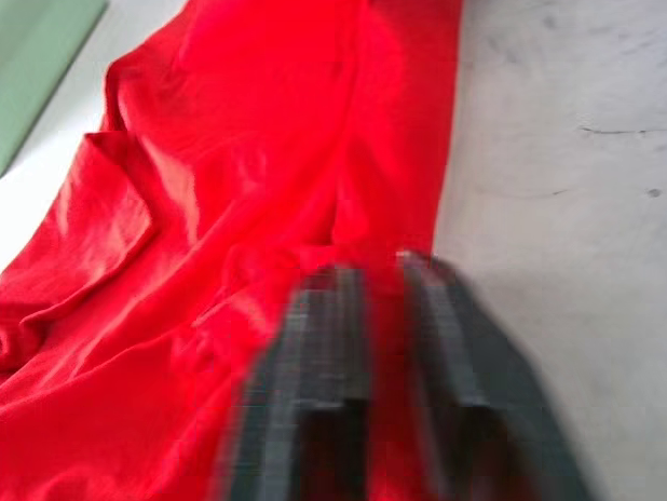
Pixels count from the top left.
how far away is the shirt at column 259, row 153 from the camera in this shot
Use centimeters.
approx. 16.4 centimeters
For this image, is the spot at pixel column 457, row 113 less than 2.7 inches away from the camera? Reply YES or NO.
NO
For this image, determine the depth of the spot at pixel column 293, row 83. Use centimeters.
approx. 17.8 centimeters
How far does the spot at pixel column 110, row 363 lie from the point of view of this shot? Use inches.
approx. 5.3 inches
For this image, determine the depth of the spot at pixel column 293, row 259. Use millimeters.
approx. 120 millimeters
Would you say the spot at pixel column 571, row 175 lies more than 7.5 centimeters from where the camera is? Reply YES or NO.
YES
